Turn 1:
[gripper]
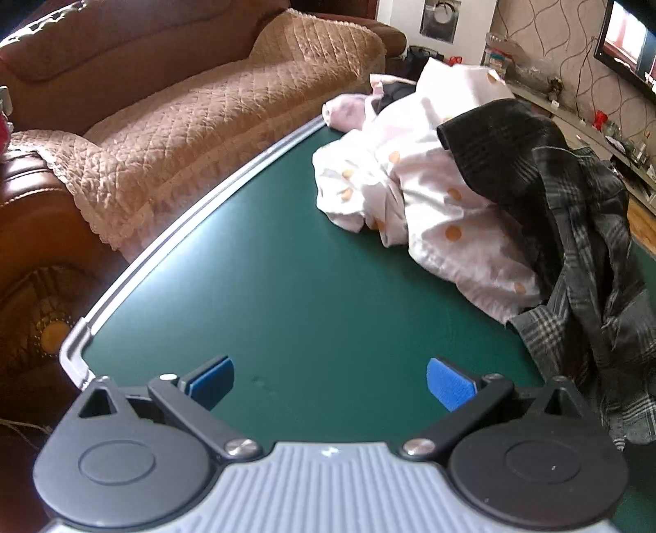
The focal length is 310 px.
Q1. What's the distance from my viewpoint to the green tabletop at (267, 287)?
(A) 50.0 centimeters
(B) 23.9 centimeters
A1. (B)

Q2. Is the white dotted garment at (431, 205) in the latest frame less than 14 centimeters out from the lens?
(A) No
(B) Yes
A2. (A)

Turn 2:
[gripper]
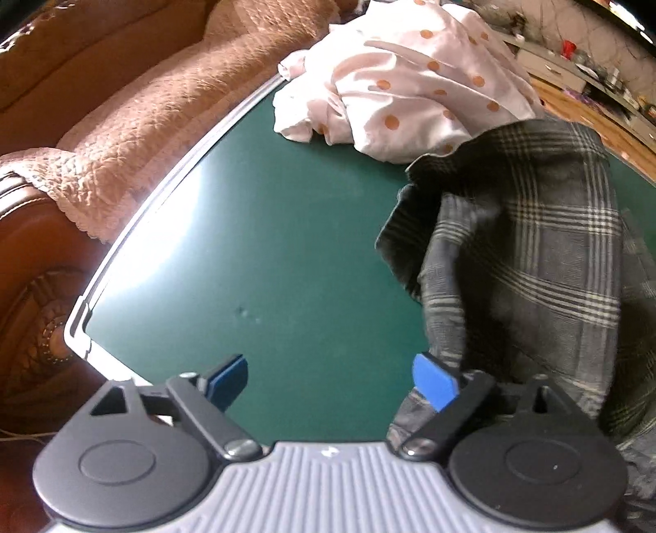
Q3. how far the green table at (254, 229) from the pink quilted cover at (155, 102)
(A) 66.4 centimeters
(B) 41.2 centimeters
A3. (A)

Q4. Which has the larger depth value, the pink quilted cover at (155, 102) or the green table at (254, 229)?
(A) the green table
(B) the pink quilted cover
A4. (B)

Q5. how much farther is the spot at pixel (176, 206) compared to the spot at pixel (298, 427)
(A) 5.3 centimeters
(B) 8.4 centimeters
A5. (B)

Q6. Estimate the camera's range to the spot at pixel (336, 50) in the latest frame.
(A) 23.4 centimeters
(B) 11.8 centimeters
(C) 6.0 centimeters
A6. (A)

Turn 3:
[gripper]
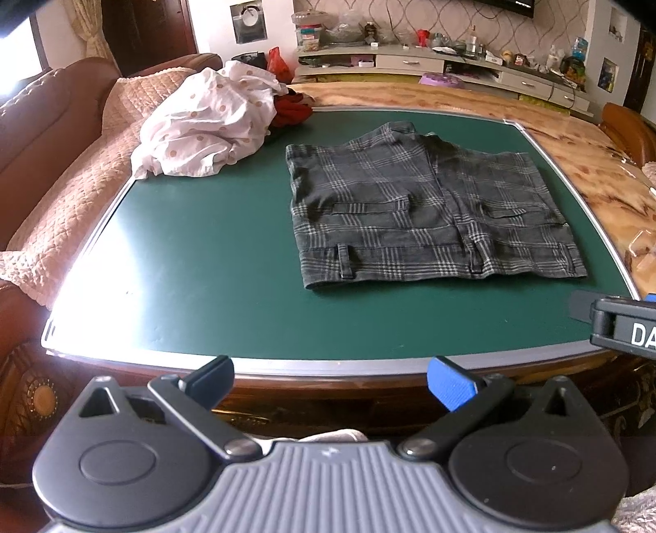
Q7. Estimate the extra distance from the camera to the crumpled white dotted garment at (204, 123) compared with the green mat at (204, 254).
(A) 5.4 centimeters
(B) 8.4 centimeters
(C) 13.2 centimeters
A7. (B)

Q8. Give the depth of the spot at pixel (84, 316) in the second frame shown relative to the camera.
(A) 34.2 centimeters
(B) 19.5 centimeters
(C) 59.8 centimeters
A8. (B)

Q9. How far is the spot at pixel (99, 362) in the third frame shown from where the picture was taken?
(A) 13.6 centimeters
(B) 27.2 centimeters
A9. (B)

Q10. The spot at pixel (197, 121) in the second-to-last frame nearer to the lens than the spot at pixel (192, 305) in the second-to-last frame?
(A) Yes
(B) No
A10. (B)

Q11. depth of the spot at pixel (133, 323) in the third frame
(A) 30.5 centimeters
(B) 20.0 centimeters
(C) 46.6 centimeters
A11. (A)

